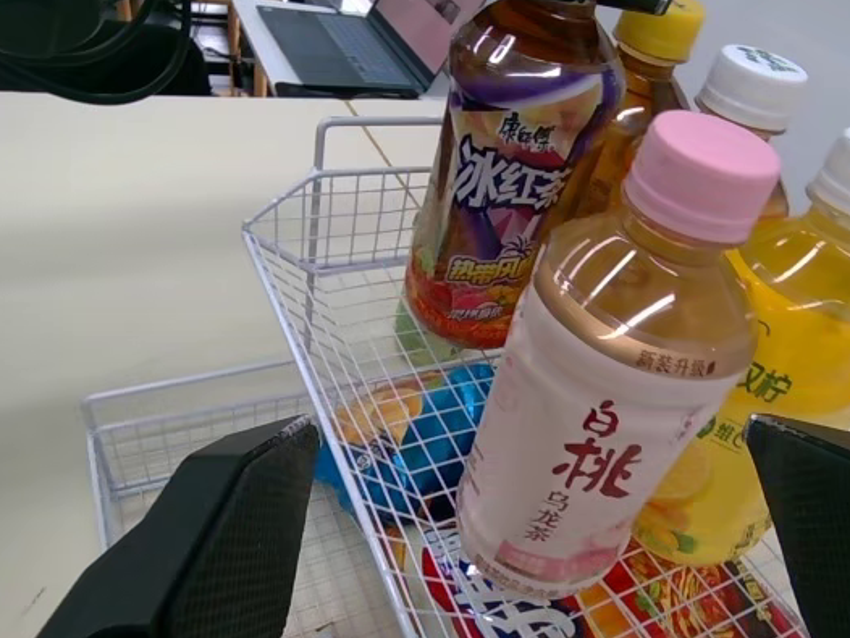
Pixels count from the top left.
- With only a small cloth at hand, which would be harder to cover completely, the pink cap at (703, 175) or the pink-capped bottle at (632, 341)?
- The pink-capped bottle.
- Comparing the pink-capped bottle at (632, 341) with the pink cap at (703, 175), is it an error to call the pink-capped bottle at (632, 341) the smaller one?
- Yes.
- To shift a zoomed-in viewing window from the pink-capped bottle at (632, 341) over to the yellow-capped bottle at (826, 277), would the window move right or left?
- Right.
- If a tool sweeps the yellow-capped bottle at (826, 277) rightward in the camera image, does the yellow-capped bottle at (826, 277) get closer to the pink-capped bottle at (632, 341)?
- No.
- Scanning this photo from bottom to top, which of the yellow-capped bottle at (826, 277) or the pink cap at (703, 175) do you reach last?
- The pink cap.
